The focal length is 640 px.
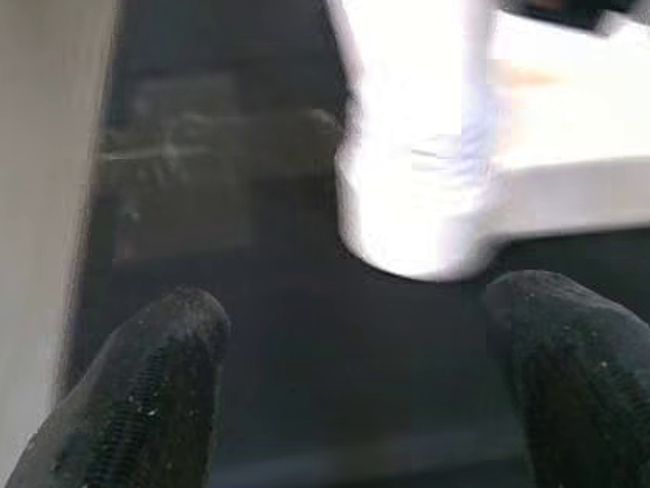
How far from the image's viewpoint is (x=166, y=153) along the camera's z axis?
34.9 cm

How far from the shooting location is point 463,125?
0.740ft

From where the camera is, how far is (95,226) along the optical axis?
1.022 ft

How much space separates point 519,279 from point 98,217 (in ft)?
0.860

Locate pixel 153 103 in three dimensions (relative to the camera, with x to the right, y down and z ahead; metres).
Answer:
(-0.107, -0.087, 0.389)

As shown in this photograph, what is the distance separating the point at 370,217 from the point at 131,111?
0.195 metres

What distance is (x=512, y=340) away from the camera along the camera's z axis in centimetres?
8.8

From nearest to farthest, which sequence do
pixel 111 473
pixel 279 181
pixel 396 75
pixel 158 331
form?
1. pixel 111 473
2. pixel 158 331
3. pixel 396 75
4. pixel 279 181

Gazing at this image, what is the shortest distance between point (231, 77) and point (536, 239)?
228 mm

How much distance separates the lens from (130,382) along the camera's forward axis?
0.070 meters

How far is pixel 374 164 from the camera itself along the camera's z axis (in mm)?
247

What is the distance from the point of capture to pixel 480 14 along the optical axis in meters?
0.197

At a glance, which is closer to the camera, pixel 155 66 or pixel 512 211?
pixel 512 211

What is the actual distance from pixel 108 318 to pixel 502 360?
210mm

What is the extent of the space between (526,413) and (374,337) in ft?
0.557

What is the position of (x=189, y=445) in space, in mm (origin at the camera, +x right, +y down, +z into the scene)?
(-16, 24, 76)

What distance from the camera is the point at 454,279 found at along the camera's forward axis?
0.271 m

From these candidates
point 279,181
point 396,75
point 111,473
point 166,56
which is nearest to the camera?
point 111,473

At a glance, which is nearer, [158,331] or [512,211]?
[158,331]

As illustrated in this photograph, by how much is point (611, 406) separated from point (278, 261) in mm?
224

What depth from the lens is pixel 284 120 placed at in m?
0.372

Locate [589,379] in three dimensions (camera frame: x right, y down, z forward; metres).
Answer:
(0.030, 0.015, 0.071)

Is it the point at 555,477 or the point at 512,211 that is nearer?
the point at 555,477
